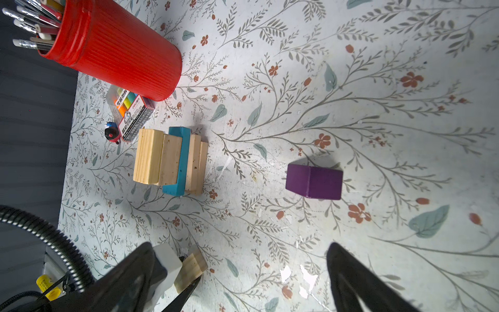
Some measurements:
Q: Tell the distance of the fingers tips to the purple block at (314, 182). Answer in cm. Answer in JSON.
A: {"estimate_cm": 11}
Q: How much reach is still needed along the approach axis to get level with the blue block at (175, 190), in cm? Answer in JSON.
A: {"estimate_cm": 13}
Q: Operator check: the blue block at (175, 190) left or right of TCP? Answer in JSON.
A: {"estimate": "left"}
